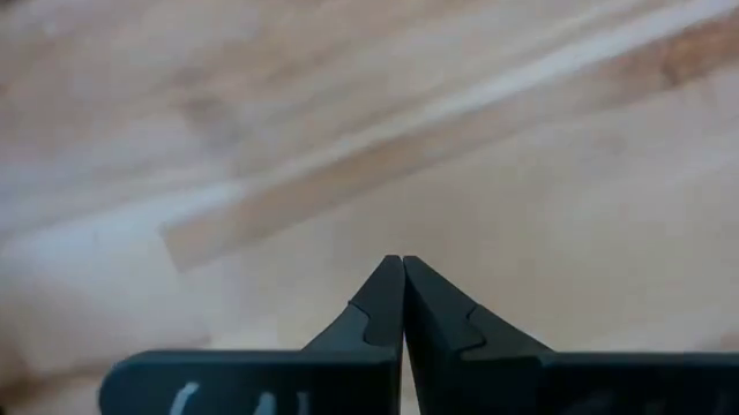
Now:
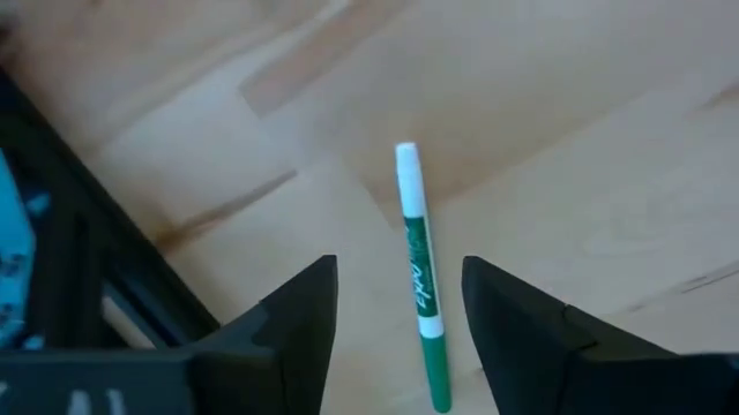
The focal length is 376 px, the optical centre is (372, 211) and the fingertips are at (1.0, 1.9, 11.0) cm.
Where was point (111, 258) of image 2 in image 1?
out of view
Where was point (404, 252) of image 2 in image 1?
out of view
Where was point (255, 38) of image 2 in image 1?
[194, 178]
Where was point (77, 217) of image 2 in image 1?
out of view
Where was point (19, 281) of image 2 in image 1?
out of view
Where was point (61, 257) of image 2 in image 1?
out of view
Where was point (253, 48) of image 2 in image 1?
[188, 189]
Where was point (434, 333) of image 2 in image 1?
out of view
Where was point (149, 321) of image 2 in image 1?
out of view
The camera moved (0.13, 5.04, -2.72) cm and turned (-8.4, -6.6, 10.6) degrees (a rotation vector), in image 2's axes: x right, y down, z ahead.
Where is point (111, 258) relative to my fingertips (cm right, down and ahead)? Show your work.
Match in image 1: out of view, so can't triangulate
Depth ≈ 16.6 cm
Right of the camera ≈ -11.7 cm
Down from the camera ≈ 2.1 cm
From the fingertips = (right, down, depth) − fingertips = (-11.7, 2.1, 16.6) − (1.0, 1.9, 11.0) = (-12.7, 0.2, 5.6) cm
Is that point where the fingertips would close? no
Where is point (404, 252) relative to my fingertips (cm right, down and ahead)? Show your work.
Match in image 1: out of view, so can't triangulate
Depth ≈ 17.6 cm
Right of the camera = (x − centre x) × depth ÷ focal length = (404 − 372) × 17.6 ÷ 376 = 1.5 cm
Down from the camera = (y − centre y) × depth ÷ focal length = (252 − 211) × 17.6 ÷ 376 = 1.9 cm
From the fingertips = (right, down, depth) − fingertips = (1.5, 1.9, 17.6) − (1.0, 1.9, 11.0) = (0.5, 0.0, 6.6) cm
Is that point where the fingertips would close? no
